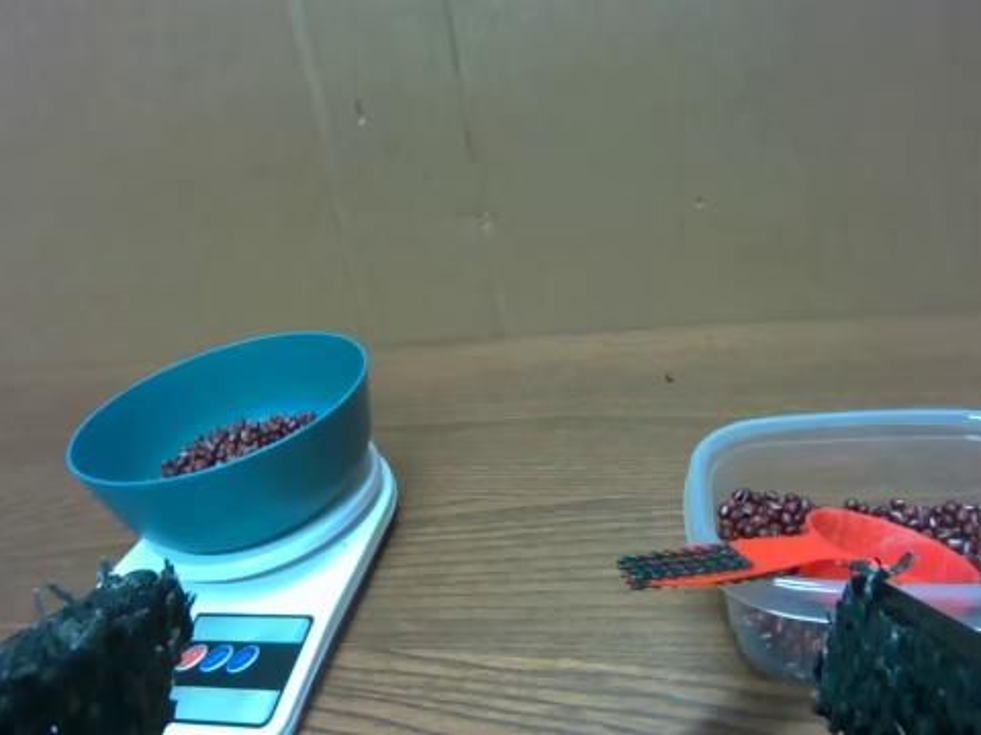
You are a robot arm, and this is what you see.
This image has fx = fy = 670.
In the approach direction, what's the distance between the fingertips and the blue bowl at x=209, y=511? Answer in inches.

7.4

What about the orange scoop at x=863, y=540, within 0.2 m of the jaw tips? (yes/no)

no

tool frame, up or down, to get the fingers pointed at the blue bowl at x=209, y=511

down

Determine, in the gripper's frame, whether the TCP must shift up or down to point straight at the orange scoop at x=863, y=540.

down

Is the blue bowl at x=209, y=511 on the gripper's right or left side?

left

